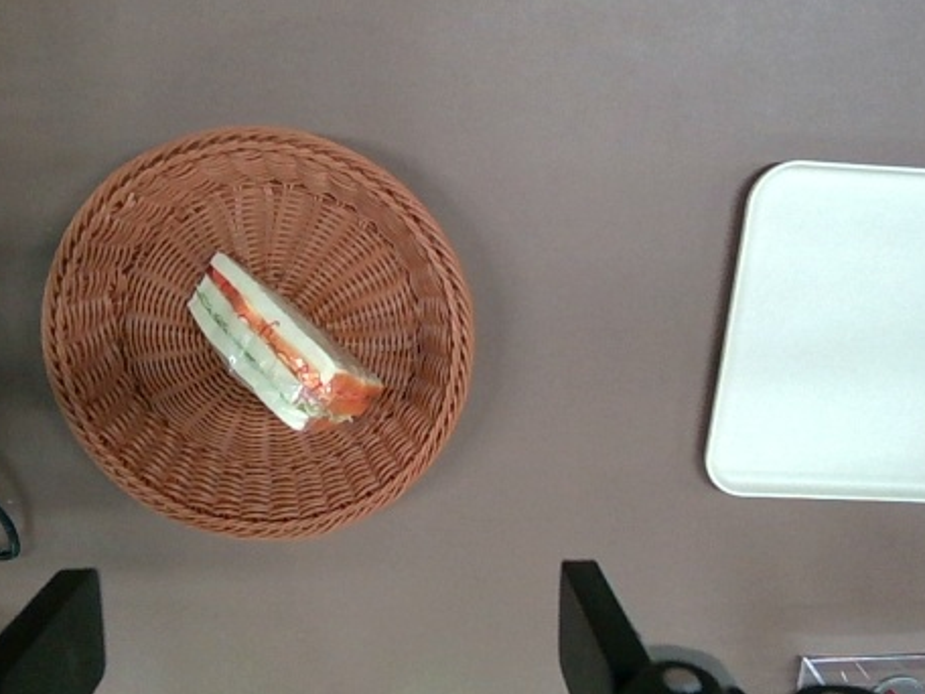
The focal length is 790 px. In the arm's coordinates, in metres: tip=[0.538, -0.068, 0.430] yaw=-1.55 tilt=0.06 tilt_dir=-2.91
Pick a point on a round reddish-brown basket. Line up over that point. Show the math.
Round reddish-brown basket: pixel (299, 207)
Going straight down, the gripper lands at: (404, 259)
Error right in the image ≈ -0.073 m
Error up in the image ≈ 0.038 m
Image right, in the arm's axes = (cos(yaw), sin(yaw)) = (cos(-1.55), sin(-1.55)) = (0.021, -1.000)
Image up, in the arm's axes = (-sin(yaw), cos(yaw)) = (1.000, 0.021)
Move = error right × image right + error up × image up = -0.073 × (0.021, -1.000) + 0.038 × (1.000, 0.021) = (0.036, 0.074) m
New position = tip + move = (0.538, -0.068) + (0.036, 0.074) = (0.574, 0.006) m
Distance to move = √(0.036² + 0.074²) = 0.082 m
Lined up before moving (within 0.02 m)? 0.082 ≥ 0.02, so no
